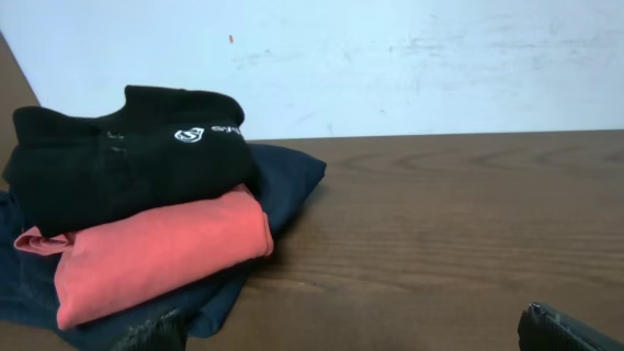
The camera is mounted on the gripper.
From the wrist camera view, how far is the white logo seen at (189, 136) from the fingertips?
Around 25.9 centimeters, I'd say.

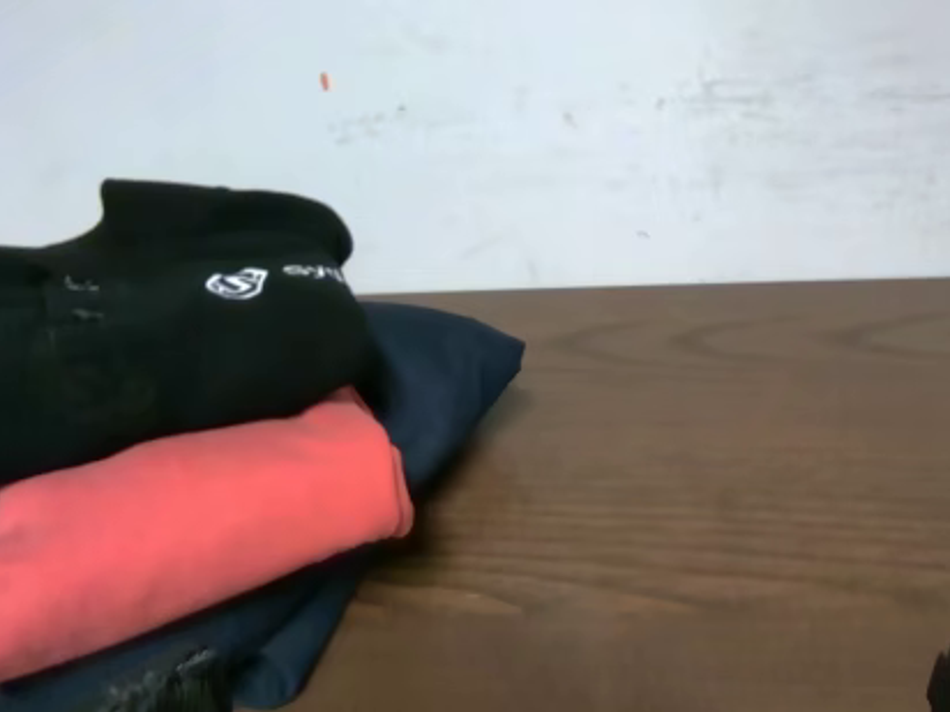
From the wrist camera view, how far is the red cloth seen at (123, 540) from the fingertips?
Around 21.1 centimeters, I'd say.

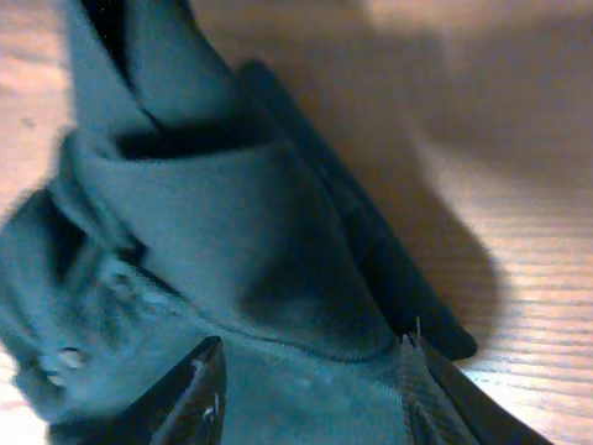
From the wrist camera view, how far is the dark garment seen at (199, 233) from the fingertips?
Around 5.2 centimeters, I'd say.

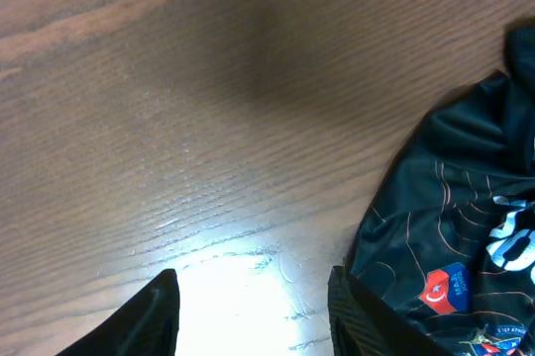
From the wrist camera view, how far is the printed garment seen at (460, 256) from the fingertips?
Around 19.0 centimeters, I'd say.

